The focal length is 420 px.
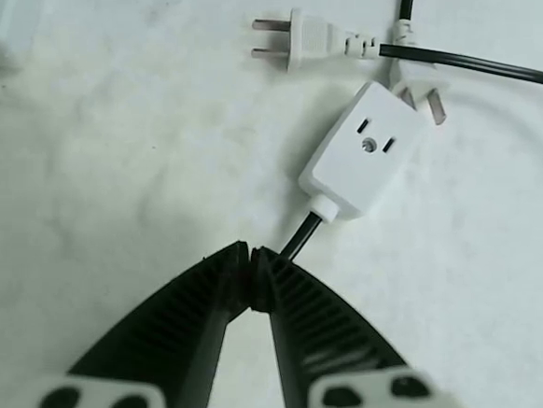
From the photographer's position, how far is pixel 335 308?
0.104m

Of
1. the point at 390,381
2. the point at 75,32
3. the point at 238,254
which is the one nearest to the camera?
the point at 390,381

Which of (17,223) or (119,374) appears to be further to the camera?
(17,223)

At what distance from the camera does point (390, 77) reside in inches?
7.44

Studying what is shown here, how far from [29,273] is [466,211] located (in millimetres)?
176

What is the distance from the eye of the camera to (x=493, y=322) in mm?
179

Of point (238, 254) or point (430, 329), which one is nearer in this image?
point (238, 254)

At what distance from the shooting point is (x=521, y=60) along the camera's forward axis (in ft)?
0.683

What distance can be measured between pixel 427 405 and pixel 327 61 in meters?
0.149

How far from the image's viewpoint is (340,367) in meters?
0.085

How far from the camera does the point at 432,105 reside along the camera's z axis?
0.617 ft

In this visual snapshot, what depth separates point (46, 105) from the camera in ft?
0.533

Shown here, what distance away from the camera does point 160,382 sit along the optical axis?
0.080 meters

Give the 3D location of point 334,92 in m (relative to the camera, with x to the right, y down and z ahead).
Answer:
(0.028, -0.049, 0.186)

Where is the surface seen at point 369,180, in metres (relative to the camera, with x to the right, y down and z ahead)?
(0.037, -0.009, 0.161)

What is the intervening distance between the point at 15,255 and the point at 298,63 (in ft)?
0.438

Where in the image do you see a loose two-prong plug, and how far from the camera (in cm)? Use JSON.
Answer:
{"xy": [308, 35], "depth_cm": 18.5}

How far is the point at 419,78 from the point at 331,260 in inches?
3.44

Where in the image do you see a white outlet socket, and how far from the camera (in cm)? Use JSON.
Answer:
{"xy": [364, 151], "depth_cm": 16.2}
